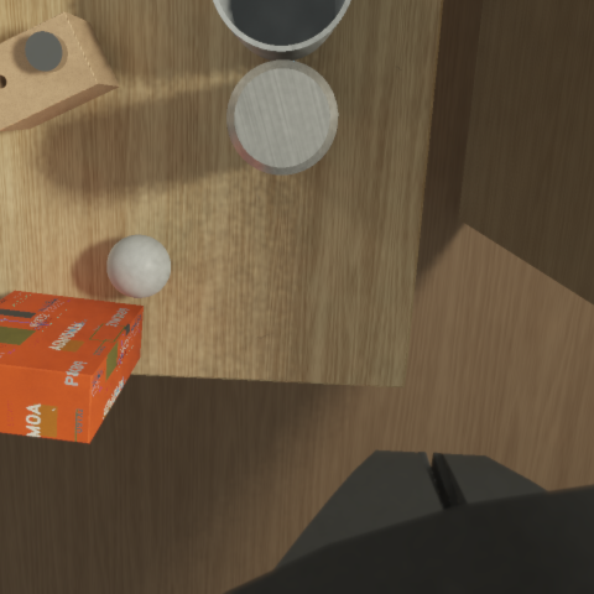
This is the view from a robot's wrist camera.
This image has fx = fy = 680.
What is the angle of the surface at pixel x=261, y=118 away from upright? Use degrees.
around 90 deg
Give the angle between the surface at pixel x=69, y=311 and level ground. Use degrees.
around 90 deg
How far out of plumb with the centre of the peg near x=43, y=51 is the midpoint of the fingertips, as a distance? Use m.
around 0.181 meters
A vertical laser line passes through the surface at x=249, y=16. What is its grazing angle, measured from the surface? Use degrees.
around 90 deg
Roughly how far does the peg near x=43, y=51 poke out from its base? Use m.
around 0.010 meters
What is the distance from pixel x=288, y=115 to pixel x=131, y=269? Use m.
around 0.166 meters
